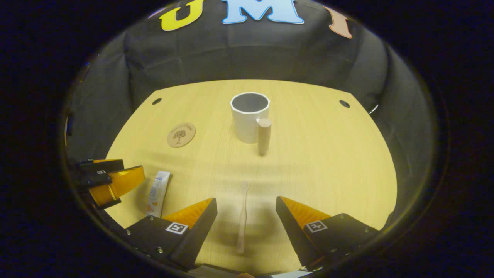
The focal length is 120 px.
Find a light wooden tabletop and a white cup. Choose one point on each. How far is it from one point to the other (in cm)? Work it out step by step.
Light wooden tabletop: pixel (328, 162), depth ≈ 24.8 cm
White cup: pixel (250, 117), depth ≈ 22.4 cm
Gap in the image plane ≈ 21.7 cm
Depth gap = 24.8 − 22.4 = 2.4 cm
Straight-line distance = √(gap in the image plane² + depth gap²) = √(21.7² + 2.4²) = 21.8 cm
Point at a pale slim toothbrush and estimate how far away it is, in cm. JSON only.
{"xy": [242, 218], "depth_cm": 18.7}
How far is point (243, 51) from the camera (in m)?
0.41
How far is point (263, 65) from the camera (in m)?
0.46
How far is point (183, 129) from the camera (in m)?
0.32
